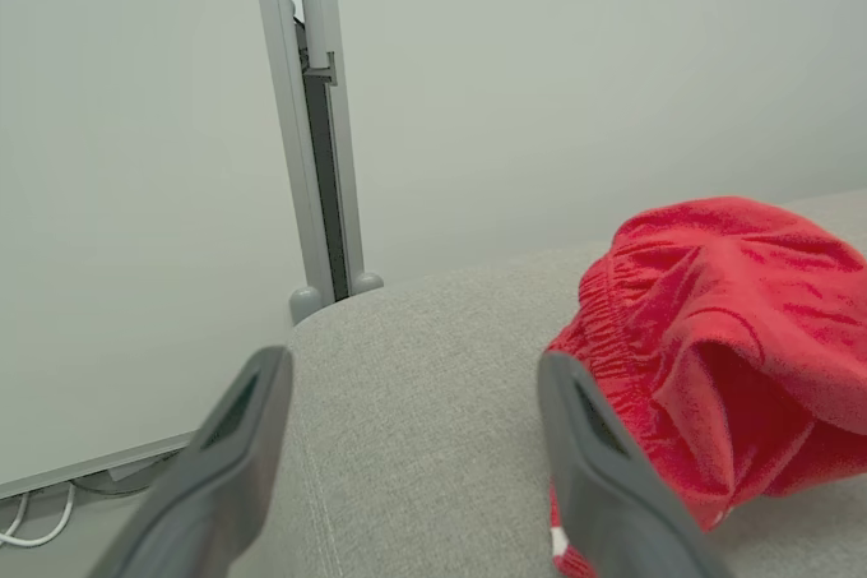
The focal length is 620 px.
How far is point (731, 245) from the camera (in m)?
0.207
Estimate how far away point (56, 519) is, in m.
0.775
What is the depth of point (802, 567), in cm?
22.4
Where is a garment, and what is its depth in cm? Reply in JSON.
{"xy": [738, 342], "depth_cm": 16.7}
